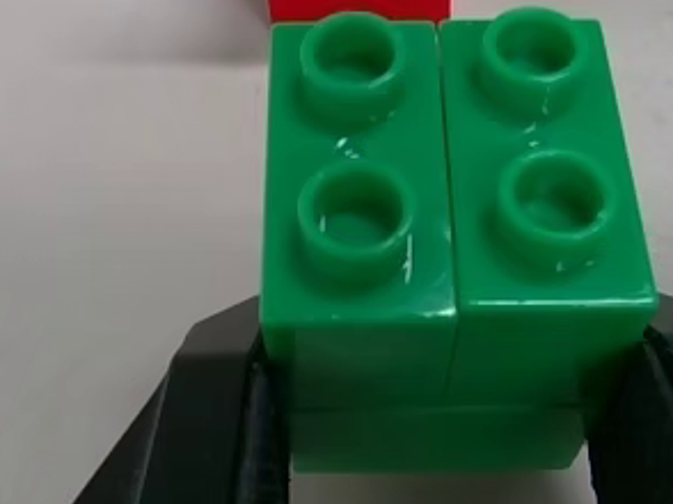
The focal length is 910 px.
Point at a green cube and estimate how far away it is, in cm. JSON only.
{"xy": [358, 301], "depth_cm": 7.6}
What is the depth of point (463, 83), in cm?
8.8
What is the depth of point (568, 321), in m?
0.077
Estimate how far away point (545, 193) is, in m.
0.081
